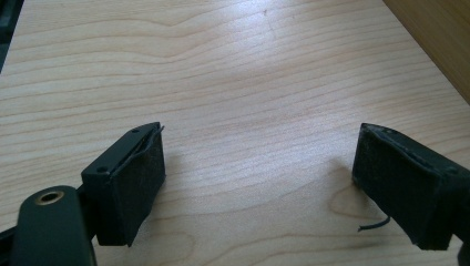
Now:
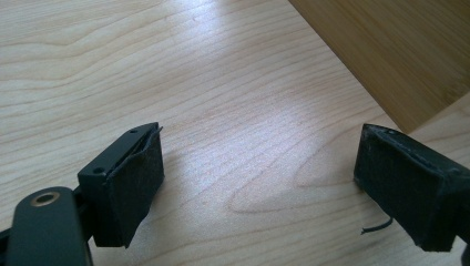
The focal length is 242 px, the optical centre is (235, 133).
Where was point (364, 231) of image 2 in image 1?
moved
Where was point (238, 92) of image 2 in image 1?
[339, 95]
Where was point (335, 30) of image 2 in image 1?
[450, 46]
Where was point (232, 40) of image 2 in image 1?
[332, 42]
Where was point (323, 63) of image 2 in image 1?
[428, 79]
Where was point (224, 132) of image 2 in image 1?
[324, 133]
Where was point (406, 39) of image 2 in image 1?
out of view
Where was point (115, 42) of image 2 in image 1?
[217, 29]
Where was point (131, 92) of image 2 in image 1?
[232, 79]
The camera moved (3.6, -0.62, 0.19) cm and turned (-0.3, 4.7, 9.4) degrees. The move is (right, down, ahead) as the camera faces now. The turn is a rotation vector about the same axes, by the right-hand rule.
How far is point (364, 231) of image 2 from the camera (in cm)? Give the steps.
Match in image 1: it moved, so can't triangulate
Depth by eye: about 9.1 cm
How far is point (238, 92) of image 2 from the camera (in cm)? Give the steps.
Match in image 1: (339, 95)
Lens distortion: small
Without the rotation = (339, 95) rotated by (0.3, -4.7, -9.4) degrees = (309, 80)
Disparity in x = 309 - 238 = 71 px
Pixels from centre = 309 - 235 = 74 px
Depth = (focal length * move right - pixels from centre * move ahead) / disparity = (242 * 3.6 - 74 * 0.19) / 71 = (871.2 - 14.06) / 71 = 857.14 / 71 = 12.1 cm
